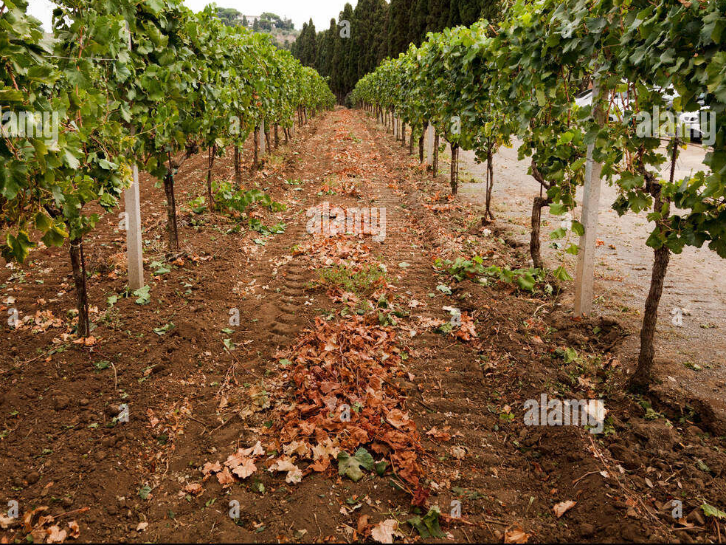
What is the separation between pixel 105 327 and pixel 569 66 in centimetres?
509

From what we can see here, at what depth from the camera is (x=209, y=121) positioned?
714 cm

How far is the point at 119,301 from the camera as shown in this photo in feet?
17.7

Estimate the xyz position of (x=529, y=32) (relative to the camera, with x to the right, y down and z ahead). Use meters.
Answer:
(1.72, -2.49, 5.11)

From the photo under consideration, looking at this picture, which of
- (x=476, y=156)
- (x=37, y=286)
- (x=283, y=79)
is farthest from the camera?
(x=283, y=79)

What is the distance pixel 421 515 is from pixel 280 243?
5.46 m

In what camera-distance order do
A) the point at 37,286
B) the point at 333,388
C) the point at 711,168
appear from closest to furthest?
the point at 711,168 → the point at 333,388 → the point at 37,286

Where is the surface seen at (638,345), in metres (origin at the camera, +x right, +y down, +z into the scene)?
(2.38, 0.63, 4.39)

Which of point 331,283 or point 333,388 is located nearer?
point 333,388

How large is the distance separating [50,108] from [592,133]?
12.6 ft

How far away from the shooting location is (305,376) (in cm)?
406

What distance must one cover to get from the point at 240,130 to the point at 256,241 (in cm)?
291

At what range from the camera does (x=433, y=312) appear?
5.51 m

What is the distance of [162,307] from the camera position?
210 inches

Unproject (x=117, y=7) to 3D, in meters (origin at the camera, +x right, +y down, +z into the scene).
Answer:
(-2.46, -2.66, 4.78)

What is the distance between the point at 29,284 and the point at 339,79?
67.4m

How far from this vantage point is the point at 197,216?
8616 mm

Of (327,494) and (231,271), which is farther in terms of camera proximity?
(231,271)

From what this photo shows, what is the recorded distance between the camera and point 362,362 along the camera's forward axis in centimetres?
433

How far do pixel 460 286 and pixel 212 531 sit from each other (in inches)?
161

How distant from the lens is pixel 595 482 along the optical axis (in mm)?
3042

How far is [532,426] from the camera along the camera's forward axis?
3.66 metres
